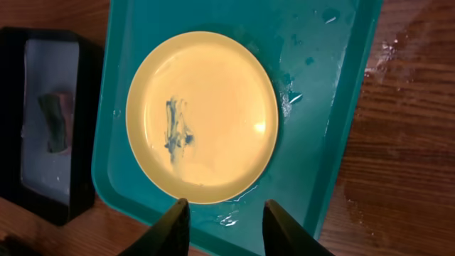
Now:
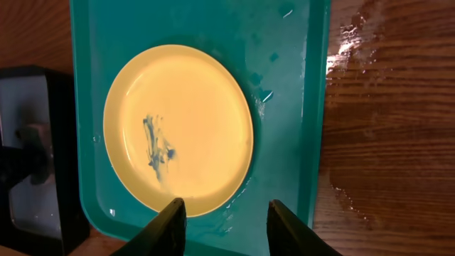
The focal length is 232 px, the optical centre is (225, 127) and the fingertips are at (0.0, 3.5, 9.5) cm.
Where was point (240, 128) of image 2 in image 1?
[263, 125]
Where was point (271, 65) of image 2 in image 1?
[306, 69]
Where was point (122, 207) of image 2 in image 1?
[131, 183]
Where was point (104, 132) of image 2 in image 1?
[126, 108]
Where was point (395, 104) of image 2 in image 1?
[425, 128]
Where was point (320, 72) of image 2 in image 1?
[355, 84]
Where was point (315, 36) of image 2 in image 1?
[356, 47]
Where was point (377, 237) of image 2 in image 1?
[381, 254]
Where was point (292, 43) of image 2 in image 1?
[330, 50]
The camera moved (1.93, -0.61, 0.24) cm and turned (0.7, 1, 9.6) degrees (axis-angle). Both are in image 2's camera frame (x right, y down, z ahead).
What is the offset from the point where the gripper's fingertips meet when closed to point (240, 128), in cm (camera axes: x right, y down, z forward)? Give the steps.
Same point in image 1: (263, 125)
Lens distortion: small
Corrected for the turn = (263, 125) rotated by (-0.7, -1, -9.6) degrees = (258, 122)
Parallax in x = 258 - 240 = 18 px
Pixels from centre = 258 - 225 = 33 px
Depth = (focal length * move right - pixels from centre * move ahead) / parallax = (232 * 1.93 - 33 * 0.24) / 18 = (447.76 - 7.92) / 18 = 439.84 / 18 = 24.4 cm
Right of the camera = (x - centre x) * depth / focal length = (240 - 225) * 24.4 / 232 = 1.6 cm
Down from the camera = (y - centre y) * depth / focal length = (128 - 127) * 24.4 / 232 = 0.1 cm
Offset = (right, down, depth) - fingertips = (1.6, 0.1, 24.4) - (0.0, 3.5, 9.5) = (1.6, -3.4, 14.9) cm
If I closed now, would that point be between the fingertips? no
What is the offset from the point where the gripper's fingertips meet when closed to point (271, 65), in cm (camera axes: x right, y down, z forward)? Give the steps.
Same point in image 1: (306, 69)
Lens distortion: small
Corrected for the turn = (306, 69) rotated by (-0.7, -1, -9.6) degrees = (291, 60)
Parallax in x = 291 - 271 = 20 px
Pixels from centre = 291 - 225 = 66 px
Depth = (focal length * move right - pixels from centre * move ahead) / parallax = (232 * 1.93 - 66 * 0.24) / 20 = (447.76 - 15.84) / 20 = 431.92 / 20 = 21.6 cm
Right of the camera = (x - centre x) * depth / focal length = (271 - 225) * 21.6 / 232 = 4.3 cm
Down from the camera = (y - centre y) * depth / focal length = (65 - 127) * 21.6 / 232 = -5.8 cm
Offset = (right, down, depth) - fingertips = (4.3, -5.8, 21.6) - (0.0, 3.5, 9.5) = (4.3, -9.3, 12.1) cm
If I closed now, would that point be between the fingertips? no
